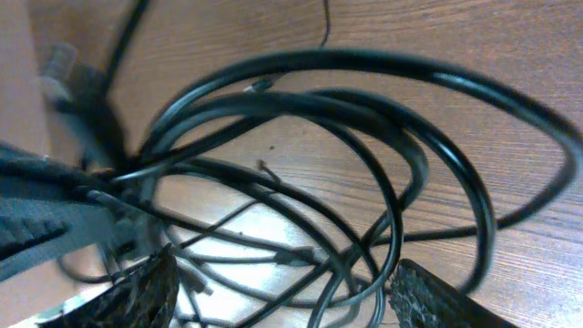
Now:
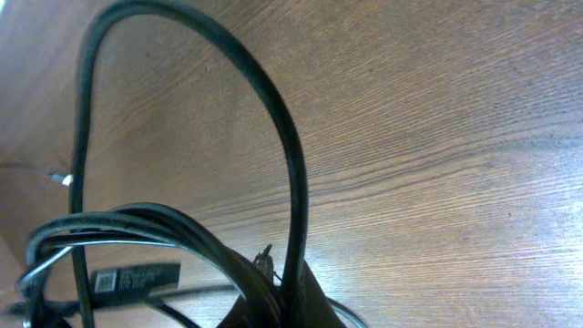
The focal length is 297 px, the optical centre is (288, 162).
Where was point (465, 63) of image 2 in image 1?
out of view
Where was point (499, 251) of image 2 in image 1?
out of view
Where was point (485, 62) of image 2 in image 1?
out of view
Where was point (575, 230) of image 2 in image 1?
out of view
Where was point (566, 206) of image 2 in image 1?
out of view
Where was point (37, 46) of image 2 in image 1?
out of view
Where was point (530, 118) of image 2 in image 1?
out of view
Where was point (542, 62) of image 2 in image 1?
out of view
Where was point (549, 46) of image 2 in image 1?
out of view
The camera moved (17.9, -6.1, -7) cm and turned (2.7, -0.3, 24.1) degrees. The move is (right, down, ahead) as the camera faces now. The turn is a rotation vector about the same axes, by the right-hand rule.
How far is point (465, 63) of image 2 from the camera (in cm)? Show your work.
Match in image 1: out of view, so can't triangulate
Depth by eye: about 19.5 cm
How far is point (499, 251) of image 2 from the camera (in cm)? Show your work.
Match in image 1: out of view, so can't triangulate
Depth by eye: about 22.4 cm
